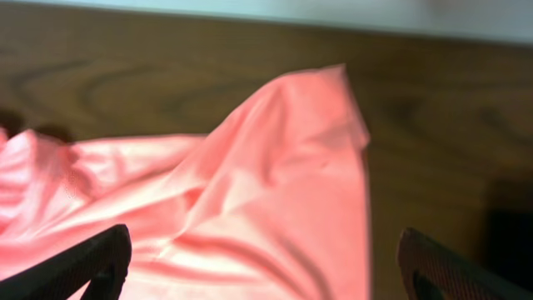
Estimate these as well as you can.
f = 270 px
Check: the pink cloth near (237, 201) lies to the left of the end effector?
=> yep
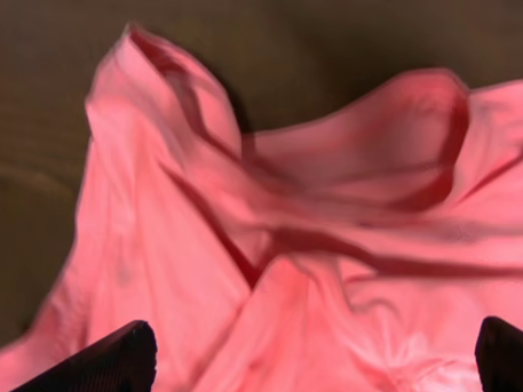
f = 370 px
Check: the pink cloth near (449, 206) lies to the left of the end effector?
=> nope
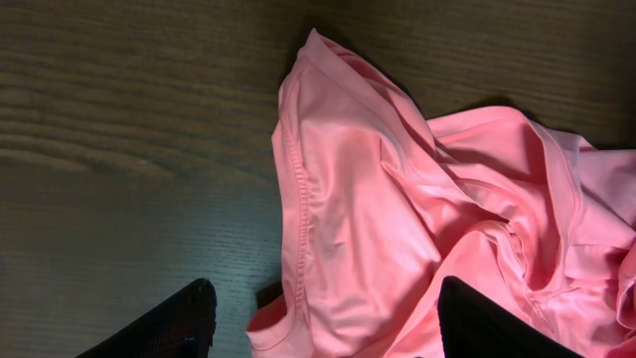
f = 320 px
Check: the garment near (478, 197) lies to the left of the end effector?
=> nope
